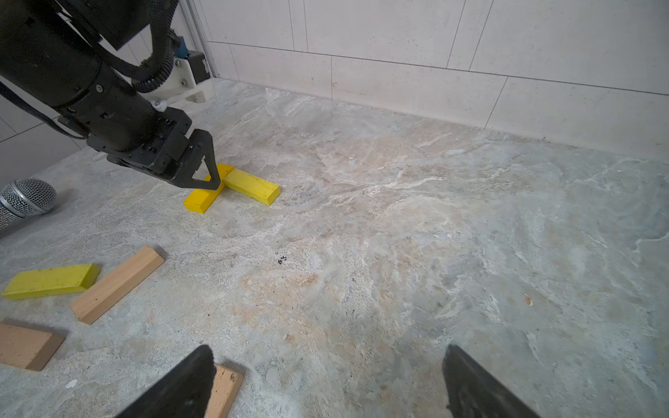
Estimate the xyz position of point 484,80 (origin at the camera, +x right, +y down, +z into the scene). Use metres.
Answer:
(0.271, -0.222, 0.395)

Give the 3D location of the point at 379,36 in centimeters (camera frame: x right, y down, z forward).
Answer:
(10.2, -31.5, 42.9)

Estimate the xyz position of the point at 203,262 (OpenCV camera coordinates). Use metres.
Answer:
(-0.149, 0.047, 0.290)

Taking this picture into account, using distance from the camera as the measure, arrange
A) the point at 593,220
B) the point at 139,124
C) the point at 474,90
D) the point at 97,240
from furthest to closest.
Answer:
1. the point at 474,90
2. the point at 97,240
3. the point at 593,220
4. the point at 139,124

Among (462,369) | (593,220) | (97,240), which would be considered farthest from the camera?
(97,240)

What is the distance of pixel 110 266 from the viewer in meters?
0.298

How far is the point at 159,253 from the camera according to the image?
305 mm

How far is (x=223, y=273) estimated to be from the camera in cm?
27.9

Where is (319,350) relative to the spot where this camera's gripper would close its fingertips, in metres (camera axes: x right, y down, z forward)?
(-0.005, 0.062, 0.125)

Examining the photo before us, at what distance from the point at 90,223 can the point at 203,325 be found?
26.7 centimetres

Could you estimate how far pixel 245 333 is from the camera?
234 millimetres

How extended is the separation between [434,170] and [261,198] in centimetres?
26.6

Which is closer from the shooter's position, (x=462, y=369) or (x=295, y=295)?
(x=462, y=369)

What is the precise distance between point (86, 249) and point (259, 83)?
1.703 feet

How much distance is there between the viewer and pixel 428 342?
0.217 meters

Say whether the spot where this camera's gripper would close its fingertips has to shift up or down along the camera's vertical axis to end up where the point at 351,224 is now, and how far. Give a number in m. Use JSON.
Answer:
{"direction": "up", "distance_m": 0.046}

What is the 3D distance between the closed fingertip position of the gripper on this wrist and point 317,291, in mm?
162

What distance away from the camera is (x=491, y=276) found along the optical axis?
0.828 feet

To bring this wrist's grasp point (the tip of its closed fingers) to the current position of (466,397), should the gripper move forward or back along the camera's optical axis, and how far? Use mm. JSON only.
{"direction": "back", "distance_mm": 18}

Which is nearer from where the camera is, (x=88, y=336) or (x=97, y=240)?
(x=88, y=336)

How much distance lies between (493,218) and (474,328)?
0.146 meters

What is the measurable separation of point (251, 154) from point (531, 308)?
0.433m

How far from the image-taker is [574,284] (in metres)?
0.241

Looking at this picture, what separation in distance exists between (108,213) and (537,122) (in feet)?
2.336

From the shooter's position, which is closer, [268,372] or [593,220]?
[268,372]

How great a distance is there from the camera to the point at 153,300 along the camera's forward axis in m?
0.265

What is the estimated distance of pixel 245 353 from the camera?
0.223 meters
